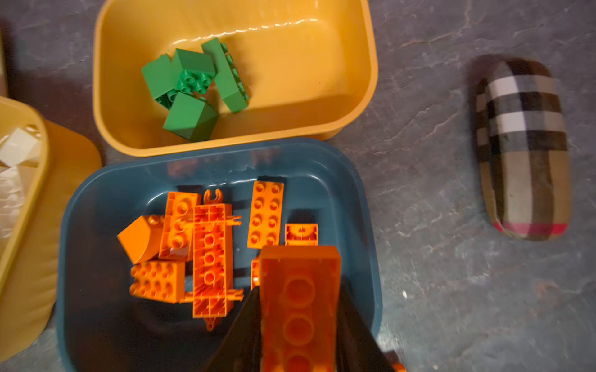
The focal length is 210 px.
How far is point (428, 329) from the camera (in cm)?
20.1
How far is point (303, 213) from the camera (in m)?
0.219
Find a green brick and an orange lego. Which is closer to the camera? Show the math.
Green brick: at (191, 120), depth ≈ 20.6 cm
Orange lego: at (301, 274), depth ≈ 7.9 cm
Comparison: 7.9 < 20.6
Closer: orange lego
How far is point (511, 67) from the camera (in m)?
0.194
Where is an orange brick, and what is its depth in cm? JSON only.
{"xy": [158, 284], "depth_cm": 19.6}
